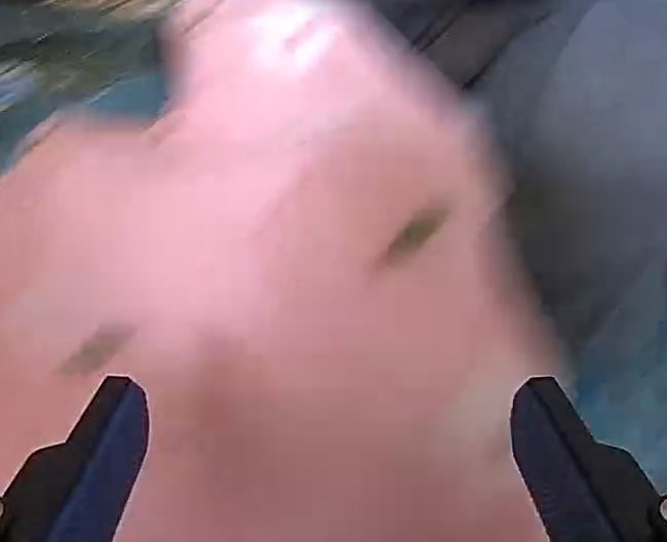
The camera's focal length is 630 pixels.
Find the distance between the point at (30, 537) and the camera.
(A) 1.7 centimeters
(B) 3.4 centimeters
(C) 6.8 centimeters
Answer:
C
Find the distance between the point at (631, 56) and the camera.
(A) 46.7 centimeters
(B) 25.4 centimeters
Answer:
B
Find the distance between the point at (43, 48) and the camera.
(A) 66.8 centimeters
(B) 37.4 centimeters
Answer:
A
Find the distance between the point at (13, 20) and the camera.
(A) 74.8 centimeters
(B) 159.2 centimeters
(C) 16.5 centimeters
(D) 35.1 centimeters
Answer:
A
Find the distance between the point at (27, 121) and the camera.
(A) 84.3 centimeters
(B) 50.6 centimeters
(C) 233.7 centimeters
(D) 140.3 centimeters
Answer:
B
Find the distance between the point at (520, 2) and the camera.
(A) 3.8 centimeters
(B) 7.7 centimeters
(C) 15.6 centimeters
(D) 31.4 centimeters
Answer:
D
